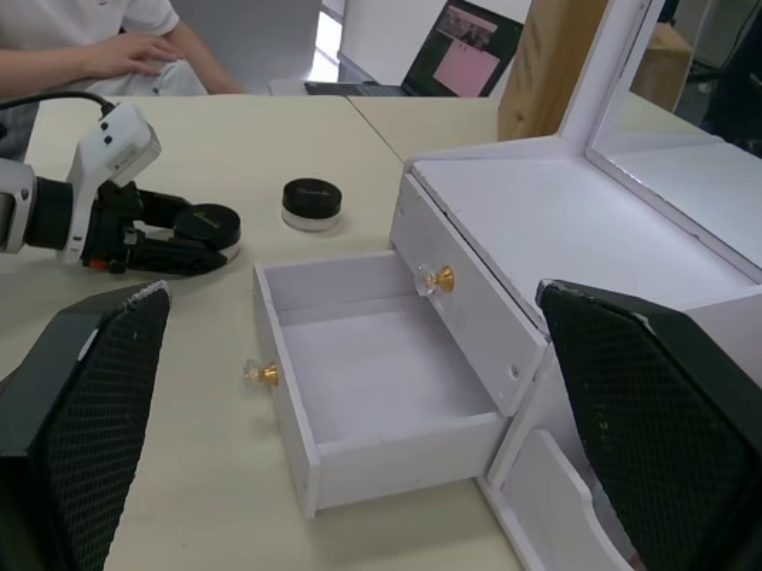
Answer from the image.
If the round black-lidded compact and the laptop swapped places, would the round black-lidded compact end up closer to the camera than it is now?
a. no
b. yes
a.
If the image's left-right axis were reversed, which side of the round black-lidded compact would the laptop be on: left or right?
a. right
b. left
b.
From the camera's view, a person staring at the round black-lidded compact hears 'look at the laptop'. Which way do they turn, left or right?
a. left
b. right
b.
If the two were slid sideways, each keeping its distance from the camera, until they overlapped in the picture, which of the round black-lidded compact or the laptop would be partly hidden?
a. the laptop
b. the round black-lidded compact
a.
